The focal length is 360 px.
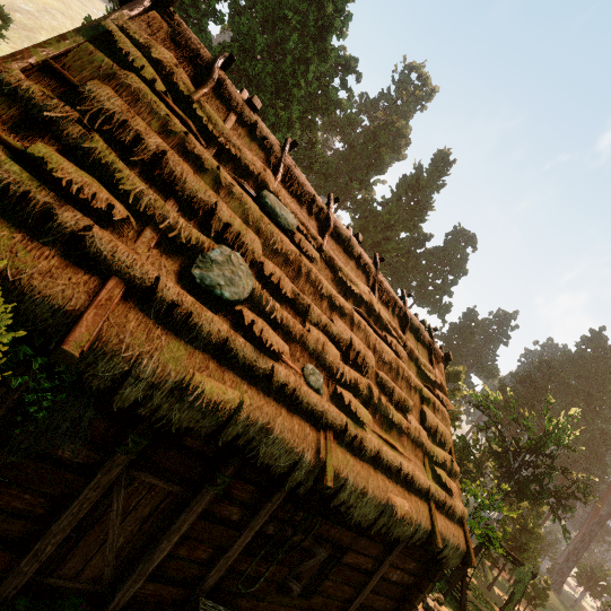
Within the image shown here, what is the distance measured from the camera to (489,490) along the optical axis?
122 feet

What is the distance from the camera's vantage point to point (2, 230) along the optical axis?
3.49m

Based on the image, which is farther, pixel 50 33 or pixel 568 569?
pixel 50 33

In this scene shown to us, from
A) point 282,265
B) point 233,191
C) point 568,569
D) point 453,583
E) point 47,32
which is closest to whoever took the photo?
point 233,191

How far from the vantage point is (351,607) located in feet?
25.2

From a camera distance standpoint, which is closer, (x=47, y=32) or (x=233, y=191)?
(x=233, y=191)

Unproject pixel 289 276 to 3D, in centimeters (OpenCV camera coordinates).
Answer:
(-29, -55, 692)

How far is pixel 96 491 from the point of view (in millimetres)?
4514

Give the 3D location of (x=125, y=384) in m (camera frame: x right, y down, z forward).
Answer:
(-1.94, 0.86, 4.00)

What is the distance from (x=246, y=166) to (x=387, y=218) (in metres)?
41.8

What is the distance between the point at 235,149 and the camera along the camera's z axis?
684cm

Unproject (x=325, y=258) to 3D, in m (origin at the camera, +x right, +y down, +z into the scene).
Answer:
(0.48, -1.08, 8.30)

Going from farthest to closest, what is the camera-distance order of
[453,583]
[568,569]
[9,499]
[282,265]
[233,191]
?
[568,569] > [453,583] > [282,265] > [233,191] > [9,499]

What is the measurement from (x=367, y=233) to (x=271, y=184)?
3991 cm

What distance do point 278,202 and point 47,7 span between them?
79816mm

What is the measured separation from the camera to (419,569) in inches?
343

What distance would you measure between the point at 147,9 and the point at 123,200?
13.6 ft

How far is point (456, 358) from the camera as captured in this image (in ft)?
190

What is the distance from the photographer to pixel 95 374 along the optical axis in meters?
3.83

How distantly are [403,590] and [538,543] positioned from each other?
39473mm

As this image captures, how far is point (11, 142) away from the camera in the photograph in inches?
149

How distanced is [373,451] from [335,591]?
3354 mm

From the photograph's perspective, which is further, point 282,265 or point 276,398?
point 282,265
